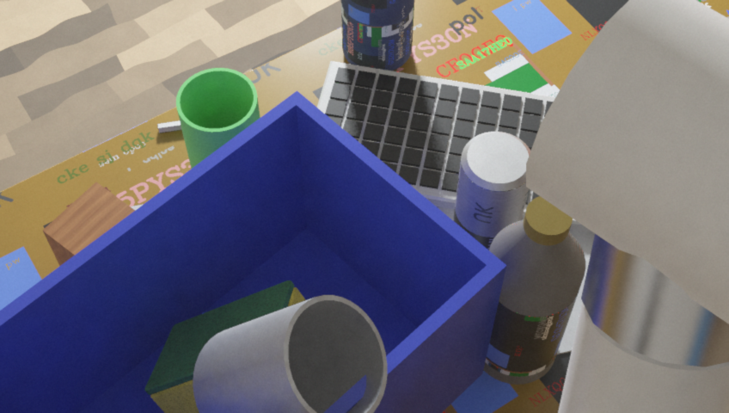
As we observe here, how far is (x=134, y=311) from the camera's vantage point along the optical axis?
30.68 inches

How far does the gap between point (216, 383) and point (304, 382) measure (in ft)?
0.241

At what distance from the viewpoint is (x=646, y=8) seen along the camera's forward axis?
0.381 meters

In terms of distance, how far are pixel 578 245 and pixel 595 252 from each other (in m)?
0.314

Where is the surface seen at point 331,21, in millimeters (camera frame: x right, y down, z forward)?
(-58, -326, 1890)

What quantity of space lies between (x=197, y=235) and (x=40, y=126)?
1084mm

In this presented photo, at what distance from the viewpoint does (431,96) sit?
3.152 feet

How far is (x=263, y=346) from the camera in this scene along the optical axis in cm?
61.3

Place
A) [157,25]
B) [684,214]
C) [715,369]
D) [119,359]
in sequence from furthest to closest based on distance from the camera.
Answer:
1. [157,25]
2. [119,359]
3. [715,369]
4. [684,214]

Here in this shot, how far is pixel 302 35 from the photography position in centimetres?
187.2

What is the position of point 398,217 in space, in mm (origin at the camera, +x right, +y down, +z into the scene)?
(24, 7, 749)

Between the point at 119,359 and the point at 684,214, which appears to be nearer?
the point at 684,214

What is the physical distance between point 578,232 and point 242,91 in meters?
0.305

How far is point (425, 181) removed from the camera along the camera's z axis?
2.987 ft

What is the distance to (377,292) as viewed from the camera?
869 millimetres

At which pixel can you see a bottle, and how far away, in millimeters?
[534, 292], 713 millimeters

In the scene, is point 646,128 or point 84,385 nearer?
point 646,128

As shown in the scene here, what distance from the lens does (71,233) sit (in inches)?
32.89
